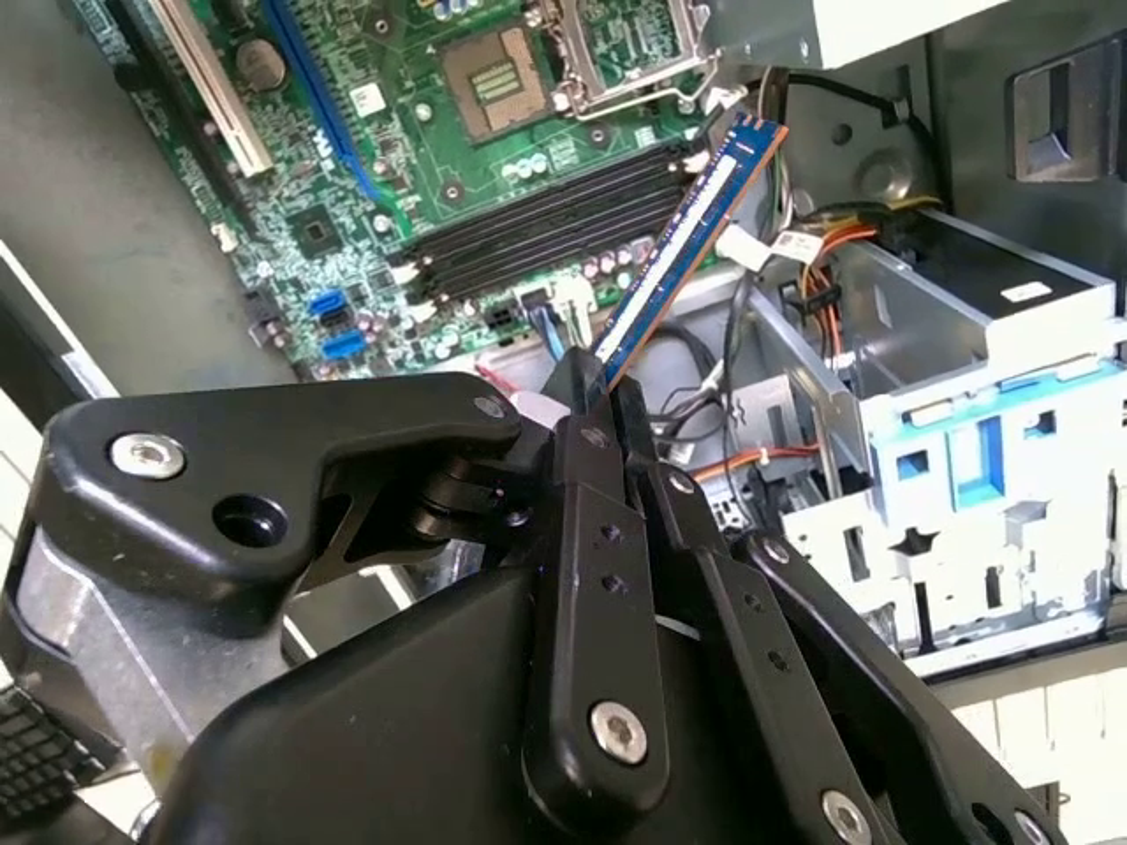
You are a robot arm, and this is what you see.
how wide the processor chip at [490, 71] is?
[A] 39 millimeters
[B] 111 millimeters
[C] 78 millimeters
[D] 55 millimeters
A
